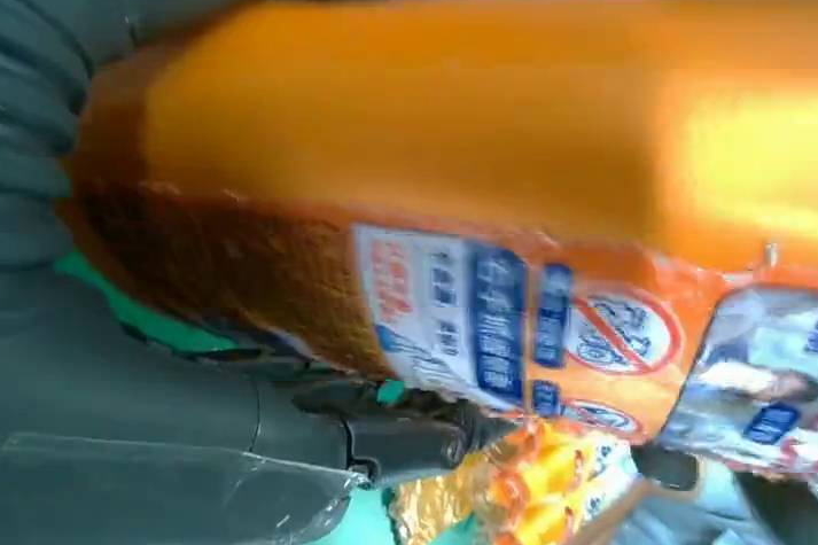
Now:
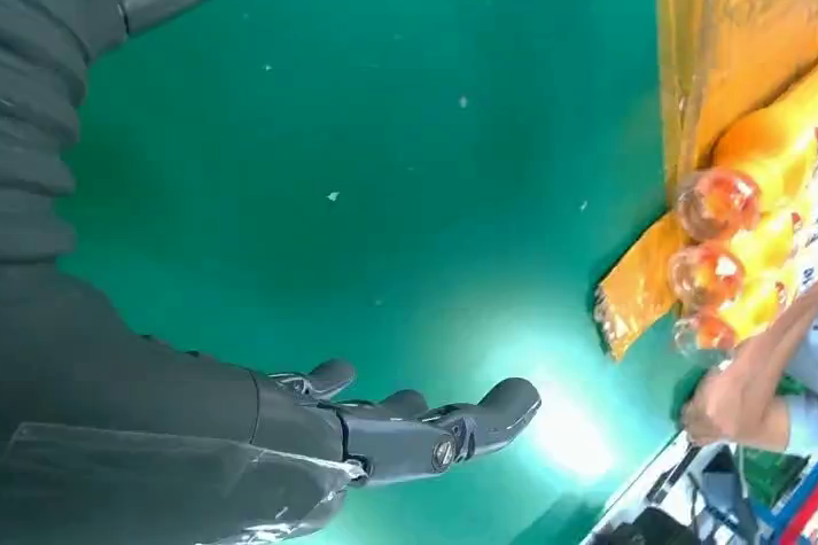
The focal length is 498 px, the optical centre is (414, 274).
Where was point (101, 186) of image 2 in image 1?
out of view
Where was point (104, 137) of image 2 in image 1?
out of view
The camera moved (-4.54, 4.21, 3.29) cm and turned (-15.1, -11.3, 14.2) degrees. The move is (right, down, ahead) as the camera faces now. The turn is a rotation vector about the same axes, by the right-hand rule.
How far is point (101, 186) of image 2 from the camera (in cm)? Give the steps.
Same point in image 1: out of view, so can't triangulate
Estimated depth ≈ 18.4 cm
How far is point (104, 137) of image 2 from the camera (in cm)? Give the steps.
Same point in image 1: out of view, so can't triangulate
Estimated depth ≈ 17.8 cm
